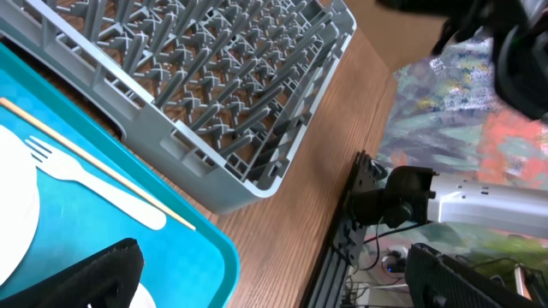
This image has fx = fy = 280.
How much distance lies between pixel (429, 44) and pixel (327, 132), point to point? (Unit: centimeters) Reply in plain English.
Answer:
The 3D distance between pixel (429, 44) and pixel (327, 132) comes to 47.9 centimetres.
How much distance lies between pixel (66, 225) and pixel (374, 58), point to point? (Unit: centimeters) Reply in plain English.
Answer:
The 3D distance between pixel (66, 225) and pixel (374, 58) comes to 83.8 centimetres.
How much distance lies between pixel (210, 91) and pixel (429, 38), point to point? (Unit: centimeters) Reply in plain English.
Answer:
The 3D distance between pixel (210, 91) and pixel (429, 38) comes to 69.6 centimetres.
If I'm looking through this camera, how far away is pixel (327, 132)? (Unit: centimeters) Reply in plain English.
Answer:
Looking through the camera, pixel (327, 132) is about 58.8 centimetres away.
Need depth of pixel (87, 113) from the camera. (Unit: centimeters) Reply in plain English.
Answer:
The distance between the lens and pixel (87, 113) is 31.6 centimetres.
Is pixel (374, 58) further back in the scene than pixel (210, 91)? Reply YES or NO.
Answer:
YES.
